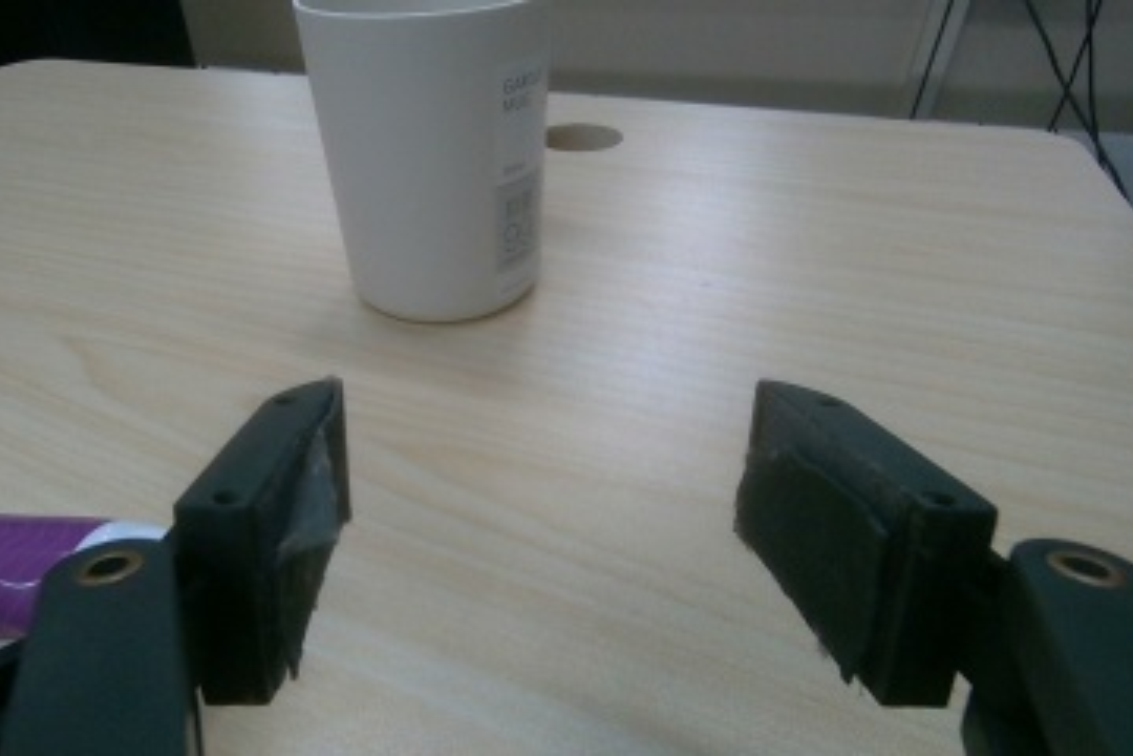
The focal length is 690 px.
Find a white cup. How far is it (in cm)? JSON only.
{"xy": [426, 67], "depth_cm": 17.9}
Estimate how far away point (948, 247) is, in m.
0.267
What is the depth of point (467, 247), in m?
0.215
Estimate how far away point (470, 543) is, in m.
0.162
